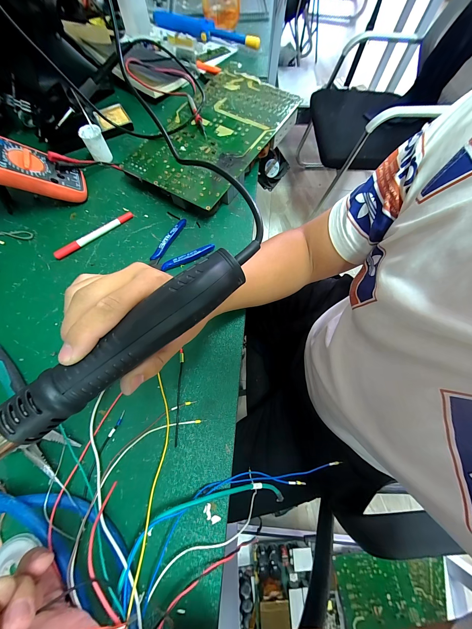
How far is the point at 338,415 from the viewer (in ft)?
1.123

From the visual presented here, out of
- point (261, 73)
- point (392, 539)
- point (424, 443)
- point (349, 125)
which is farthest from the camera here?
point (349, 125)

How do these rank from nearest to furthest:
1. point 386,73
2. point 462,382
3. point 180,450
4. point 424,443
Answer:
point 462,382
point 424,443
point 180,450
point 386,73

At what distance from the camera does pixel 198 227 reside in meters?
0.403

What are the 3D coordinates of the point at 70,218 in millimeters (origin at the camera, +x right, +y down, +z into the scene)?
(-291, -170, 408)

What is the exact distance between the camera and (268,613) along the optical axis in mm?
572

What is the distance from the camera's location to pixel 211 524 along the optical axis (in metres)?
0.257

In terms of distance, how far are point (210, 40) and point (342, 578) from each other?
4.962 ft

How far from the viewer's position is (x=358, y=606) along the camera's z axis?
621 mm

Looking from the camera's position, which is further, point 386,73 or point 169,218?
point 386,73

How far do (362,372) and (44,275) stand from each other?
49.2cm

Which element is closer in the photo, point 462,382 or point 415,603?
point 462,382

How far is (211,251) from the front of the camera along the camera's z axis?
0.381 m

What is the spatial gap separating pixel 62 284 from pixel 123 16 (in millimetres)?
794

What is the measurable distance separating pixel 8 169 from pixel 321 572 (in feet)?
2.617

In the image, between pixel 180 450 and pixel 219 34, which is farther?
pixel 219 34

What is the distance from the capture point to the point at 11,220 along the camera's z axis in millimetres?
410

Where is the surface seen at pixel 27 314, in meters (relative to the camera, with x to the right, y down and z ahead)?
(-0.310, 0.000, 0.345)

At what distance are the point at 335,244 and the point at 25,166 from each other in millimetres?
482

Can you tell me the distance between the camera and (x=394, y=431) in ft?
0.781

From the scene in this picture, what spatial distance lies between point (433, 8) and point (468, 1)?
17.49 inches

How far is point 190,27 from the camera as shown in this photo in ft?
2.012

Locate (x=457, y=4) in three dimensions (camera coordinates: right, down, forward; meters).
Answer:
(0.831, -1.164, 0.867)
